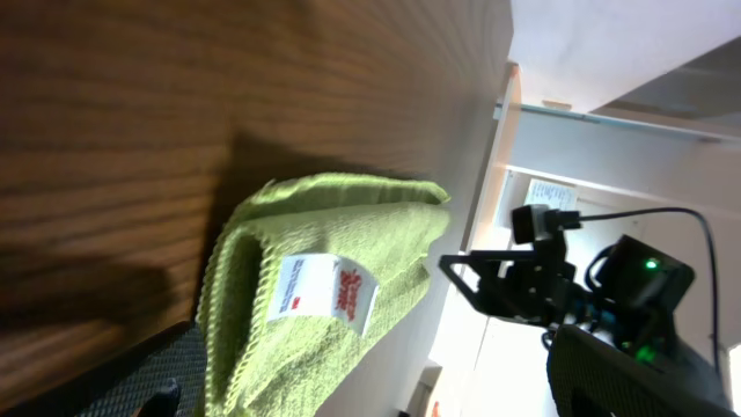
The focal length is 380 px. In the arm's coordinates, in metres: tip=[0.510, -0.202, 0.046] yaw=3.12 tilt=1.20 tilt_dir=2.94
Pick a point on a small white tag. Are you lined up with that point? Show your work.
Small white tag: at (328, 287)
Going straight down, the gripper lands at: (217, 288)
Error right in the picture: about 0.029 m
Error up in the picture: about -0.020 m
Picture right, in the arm's axes = (cos(yaw), sin(yaw)) = (cos(3.12), sin(3.12)) = (-1.000, 0.022)
Picture up, in the arm's axes = (-sin(yaw), cos(yaw)) = (-0.022, -1.000)
Move = error right * picture right + error up * picture up = 0.029 * (-1.000, 0.022) + (-0.020) * (-0.022, -1.000) = (-0.029, 0.021) m
New position = tip + move = (0.510, -0.202) + (-0.029, 0.021) = (0.481, -0.181) m
Length of the move = sqrt((-0.029)^2 + 0.021^2) = 0.036 m
Lined up (within 0.02 m)? 0.036 >= 0.02, so no
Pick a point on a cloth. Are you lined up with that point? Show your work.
Cloth: at (368, 219)
Going straight down, the gripper lands at: (217, 288)
Error right in the picture: about 0.079 m
Error up in the picture: about -0.025 m (as if seen from straight overhead; perspective puts the point's pixel above the landing spot)
Picture right, in the arm's axes = (cos(yaw), sin(yaw)) = (cos(3.12), sin(3.12)) = (-1.000, 0.022)
Picture up, in the arm's axes = (-sin(yaw), cos(yaw)) = (-0.022, -1.000)
Move = error right * picture right + error up * picture up = 0.079 * (-1.000, 0.022) + (-0.025) * (-0.022, -1.000) = (-0.078, 0.027) m
New position = tip + move = (0.510, -0.202) + (-0.078, 0.027) = (0.432, -0.175) m
Length of the move = sqrt((-0.078)^2 + 0.027^2) = 0.083 m
Lined up (within 0.02 m)? 0.083 >= 0.02, so no
